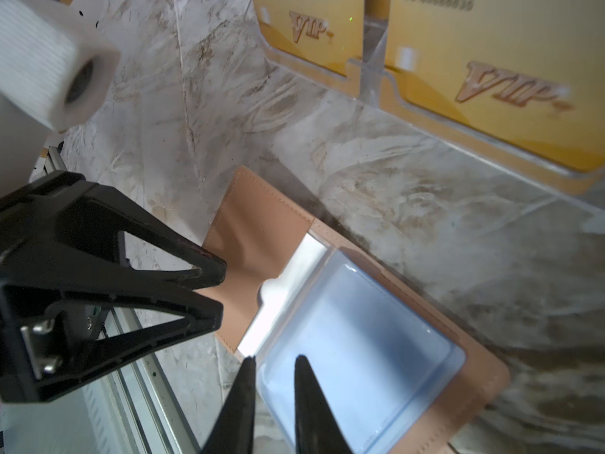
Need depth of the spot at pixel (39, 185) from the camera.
Close to 4.3 in.
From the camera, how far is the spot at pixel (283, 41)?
Around 6.4 in.
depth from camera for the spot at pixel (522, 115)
Somewhere near 3.8 in.
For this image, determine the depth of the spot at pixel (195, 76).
It's roughly 9.1 in from the lens.
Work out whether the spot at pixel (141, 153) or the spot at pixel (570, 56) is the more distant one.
That's the spot at pixel (141, 153).
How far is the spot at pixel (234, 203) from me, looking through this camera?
Its depth is about 6.5 in.
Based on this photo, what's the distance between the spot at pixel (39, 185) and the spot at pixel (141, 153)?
About 7.1 in apart.
